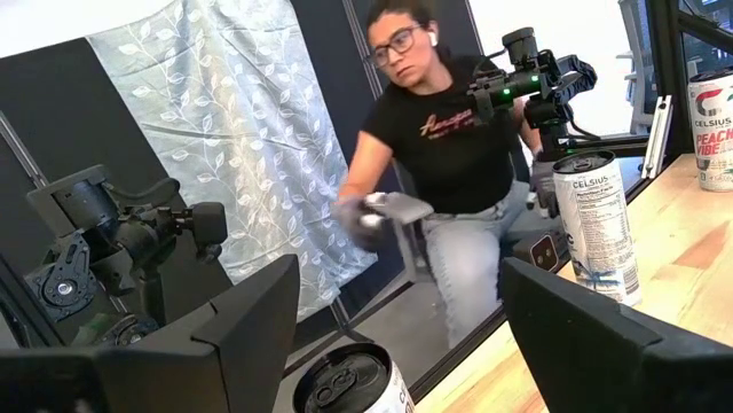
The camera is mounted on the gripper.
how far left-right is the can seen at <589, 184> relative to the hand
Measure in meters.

Right by 0.183m.

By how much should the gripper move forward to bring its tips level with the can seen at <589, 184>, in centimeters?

22.5cm.

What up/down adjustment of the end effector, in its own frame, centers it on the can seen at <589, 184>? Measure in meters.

Down by 0.043m.

